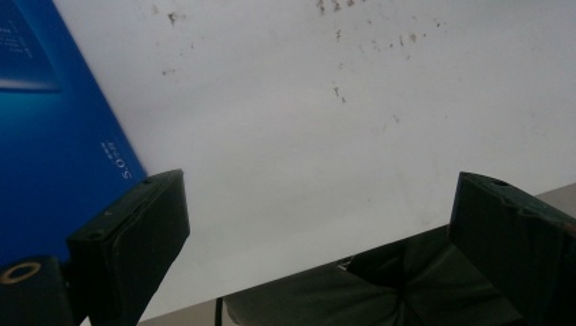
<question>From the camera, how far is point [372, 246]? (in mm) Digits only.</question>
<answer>299</answer>
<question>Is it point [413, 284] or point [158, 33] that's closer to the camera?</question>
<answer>point [158, 33]</answer>
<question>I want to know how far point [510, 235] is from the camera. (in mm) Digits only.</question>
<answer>72</answer>
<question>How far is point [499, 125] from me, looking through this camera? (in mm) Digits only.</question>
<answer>270</answer>
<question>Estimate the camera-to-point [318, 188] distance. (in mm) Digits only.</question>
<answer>278</answer>
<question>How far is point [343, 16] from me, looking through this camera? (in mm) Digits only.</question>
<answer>237</answer>
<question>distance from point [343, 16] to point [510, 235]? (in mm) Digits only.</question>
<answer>214</answer>
